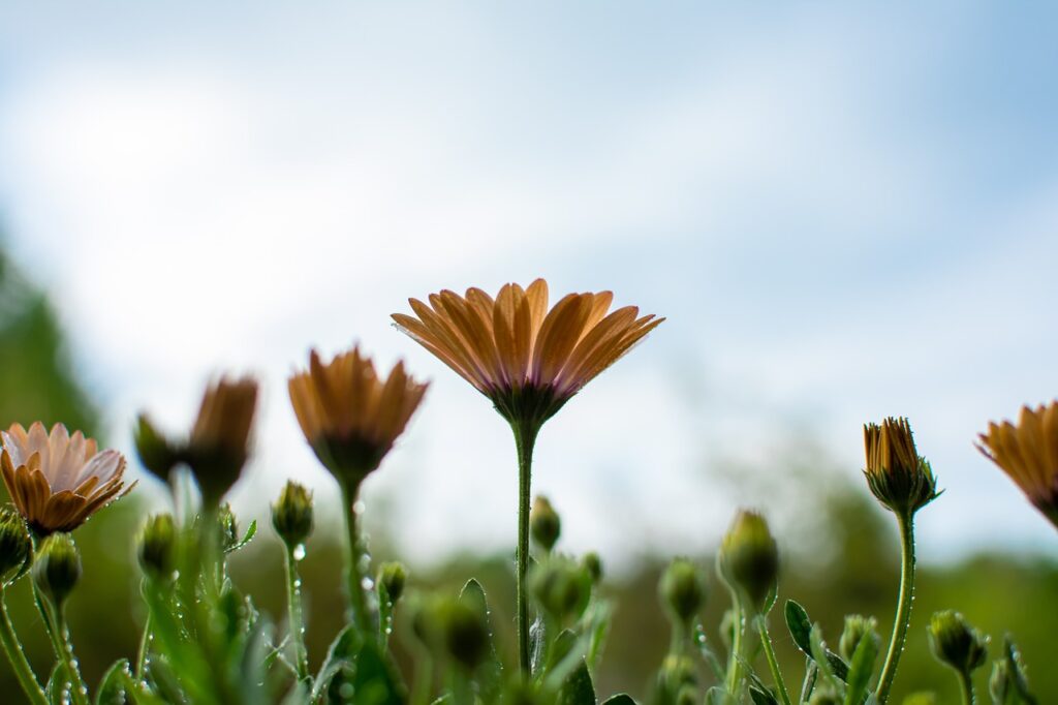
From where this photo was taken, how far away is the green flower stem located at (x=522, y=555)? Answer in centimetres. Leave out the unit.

26.1

